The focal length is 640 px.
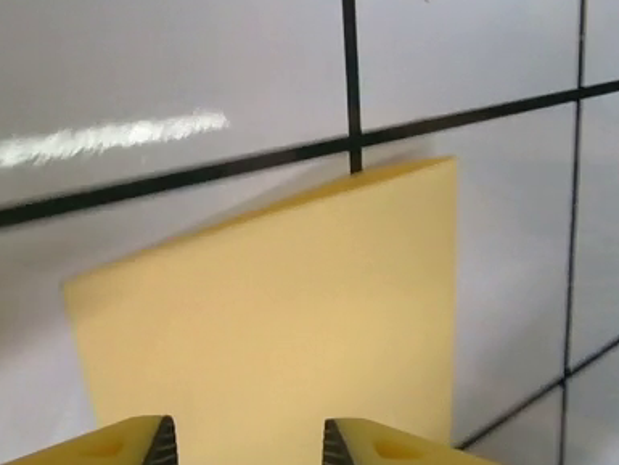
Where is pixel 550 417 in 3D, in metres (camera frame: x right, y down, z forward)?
(0.085, 0.065, 0.236)

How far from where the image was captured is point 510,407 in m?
0.216

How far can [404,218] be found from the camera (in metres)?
0.162

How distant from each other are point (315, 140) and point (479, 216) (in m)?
0.067

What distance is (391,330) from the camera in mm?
167

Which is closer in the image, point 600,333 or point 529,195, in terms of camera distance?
point 529,195

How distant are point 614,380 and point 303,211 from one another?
0.188m

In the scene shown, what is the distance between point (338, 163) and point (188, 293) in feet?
0.150

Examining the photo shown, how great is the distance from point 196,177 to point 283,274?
0.031 m

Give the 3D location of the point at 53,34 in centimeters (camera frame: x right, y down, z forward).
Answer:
(-4.1, -3.2, 9.7)

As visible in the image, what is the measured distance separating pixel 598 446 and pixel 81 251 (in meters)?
0.238

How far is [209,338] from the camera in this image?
5.09 inches

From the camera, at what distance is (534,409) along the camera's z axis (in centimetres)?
22.7

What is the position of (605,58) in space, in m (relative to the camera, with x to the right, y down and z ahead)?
(0.096, -0.057, 0.215)

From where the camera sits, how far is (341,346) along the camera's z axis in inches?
6.14

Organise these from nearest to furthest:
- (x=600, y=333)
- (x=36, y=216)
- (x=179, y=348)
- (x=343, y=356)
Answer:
(x=36, y=216) → (x=179, y=348) → (x=343, y=356) → (x=600, y=333)

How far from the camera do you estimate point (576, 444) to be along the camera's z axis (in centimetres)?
25.4

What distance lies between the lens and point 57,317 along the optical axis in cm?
10.7

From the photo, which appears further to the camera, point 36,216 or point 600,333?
point 600,333

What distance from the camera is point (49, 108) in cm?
9.9

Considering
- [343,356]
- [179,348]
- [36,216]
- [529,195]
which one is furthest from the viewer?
[529,195]

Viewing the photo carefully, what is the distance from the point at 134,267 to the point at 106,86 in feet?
0.108
